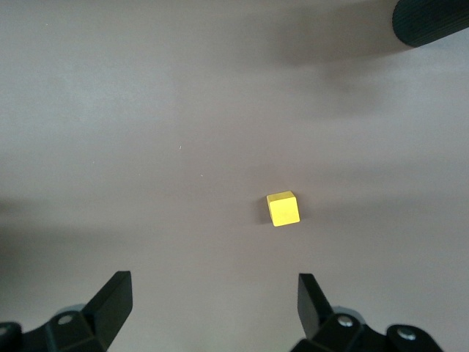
- teleop check: sideways distance from claw to the yellow block? Answer in centimeters. A rough figure will do. Write numbers in words.
- ten centimetres right
- With 57 centimetres more along my pointing direction, would I still be short of the yellow block?
- no
